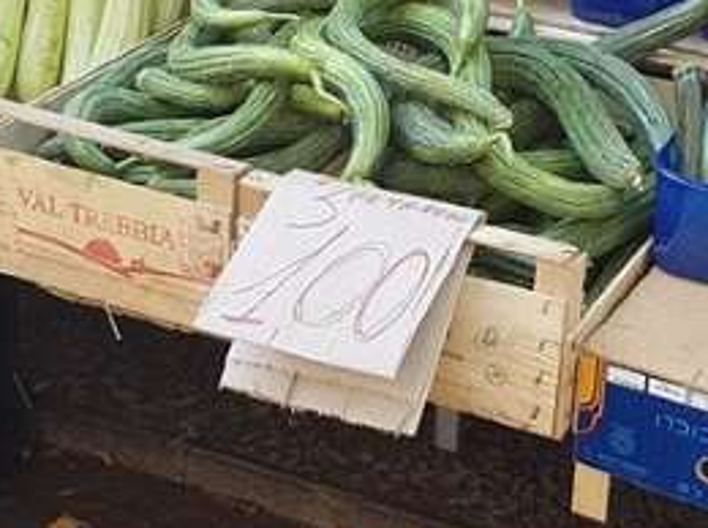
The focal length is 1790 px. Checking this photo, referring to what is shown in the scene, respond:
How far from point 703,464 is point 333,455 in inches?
67.1

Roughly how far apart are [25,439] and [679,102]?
6.60 ft

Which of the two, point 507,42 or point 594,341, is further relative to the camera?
point 507,42

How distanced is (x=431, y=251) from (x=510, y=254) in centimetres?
12

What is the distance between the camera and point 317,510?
376 cm

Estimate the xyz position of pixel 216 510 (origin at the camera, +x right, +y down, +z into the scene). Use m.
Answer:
(-0.29, 0.52, 3.83)

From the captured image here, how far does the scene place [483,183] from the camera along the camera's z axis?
8.29 ft

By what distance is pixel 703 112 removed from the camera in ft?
7.67

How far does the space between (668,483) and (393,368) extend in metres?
0.41

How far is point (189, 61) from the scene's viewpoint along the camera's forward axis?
2.65 m

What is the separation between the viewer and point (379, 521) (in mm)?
3709

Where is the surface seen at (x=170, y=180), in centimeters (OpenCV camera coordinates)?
(-26, -12, 249)

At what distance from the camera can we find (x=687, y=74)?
2.35 meters

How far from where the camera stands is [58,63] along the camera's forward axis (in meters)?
2.86

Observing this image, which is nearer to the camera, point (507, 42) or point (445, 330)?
point (445, 330)

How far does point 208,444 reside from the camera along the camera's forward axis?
3886mm

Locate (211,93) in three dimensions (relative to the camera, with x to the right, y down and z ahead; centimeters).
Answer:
(-21, -25, 263)

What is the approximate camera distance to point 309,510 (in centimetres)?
377

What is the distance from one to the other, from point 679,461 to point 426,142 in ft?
1.84

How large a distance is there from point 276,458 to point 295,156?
4.64ft
